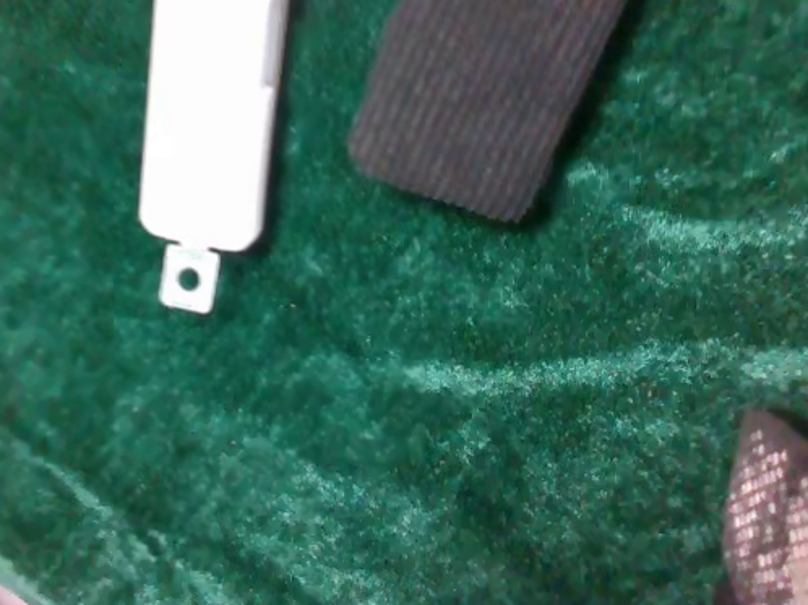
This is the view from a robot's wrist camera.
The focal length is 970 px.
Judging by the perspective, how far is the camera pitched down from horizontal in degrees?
70

